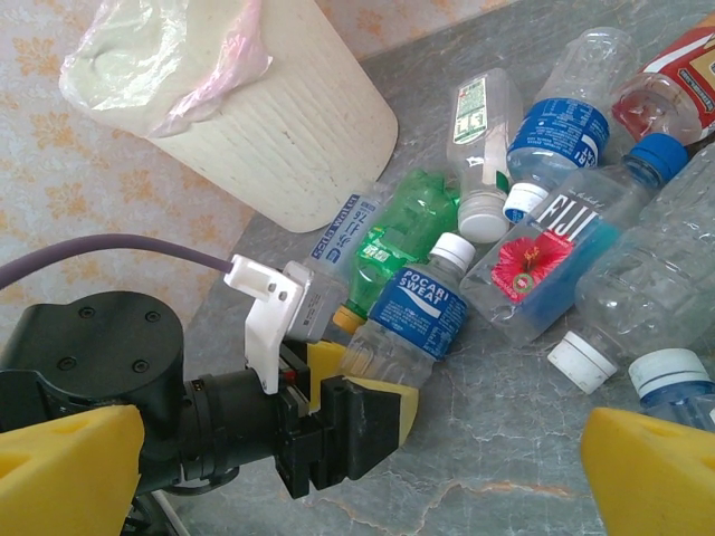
Viewing the camera frame correctly, on which side of the gripper is the Fiji bottle at (547,251), right or left? right
Relative to the Fiji bottle at (547,251), is the camera's pointing error a leftward one? yes
If the gripper pushed the Pocari Sweat bottle at (419,314) sideways away from itself, which way would the Pocari Sweat bottle at (419,314) slide, left or right, from the camera's view? right
